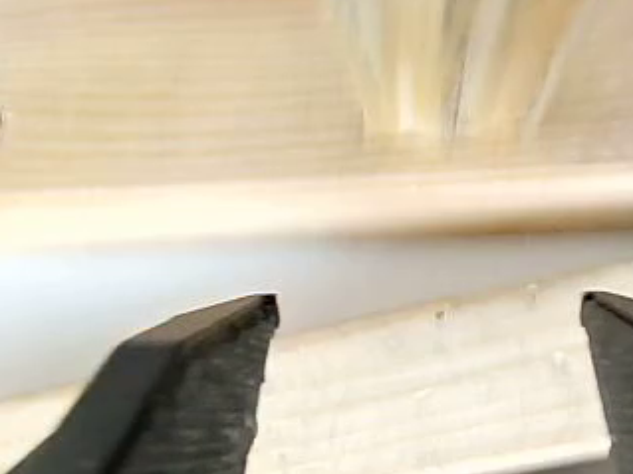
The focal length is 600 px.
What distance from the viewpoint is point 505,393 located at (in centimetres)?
11.7

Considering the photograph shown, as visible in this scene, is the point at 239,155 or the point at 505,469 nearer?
the point at 505,469

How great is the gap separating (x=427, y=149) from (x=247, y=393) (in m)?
0.075

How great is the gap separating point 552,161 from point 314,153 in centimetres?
5.6

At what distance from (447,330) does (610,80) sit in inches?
2.65

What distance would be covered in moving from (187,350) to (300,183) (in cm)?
7.7

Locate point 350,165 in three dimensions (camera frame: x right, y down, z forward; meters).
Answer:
(0.008, -0.017, 0.143)

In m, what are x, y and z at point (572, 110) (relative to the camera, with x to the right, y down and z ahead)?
(0.057, -0.029, 0.130)

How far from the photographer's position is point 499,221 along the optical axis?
14.0cm

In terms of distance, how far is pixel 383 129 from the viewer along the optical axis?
14.4cm

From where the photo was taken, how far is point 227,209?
156 millimetres

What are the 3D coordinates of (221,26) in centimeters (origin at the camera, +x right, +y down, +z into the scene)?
(-2.5, -5.8, 17.7)

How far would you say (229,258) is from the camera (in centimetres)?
17.6

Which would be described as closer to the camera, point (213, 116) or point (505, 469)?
point (505, 469)

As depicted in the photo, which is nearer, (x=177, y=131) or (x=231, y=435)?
(x=231, y=435)

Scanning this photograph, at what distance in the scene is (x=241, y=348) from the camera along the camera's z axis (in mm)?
88

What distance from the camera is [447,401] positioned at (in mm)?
120

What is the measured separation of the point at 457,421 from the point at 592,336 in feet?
0.131

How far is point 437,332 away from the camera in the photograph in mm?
127

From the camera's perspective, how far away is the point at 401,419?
122 mm

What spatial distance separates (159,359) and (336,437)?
6.3cm
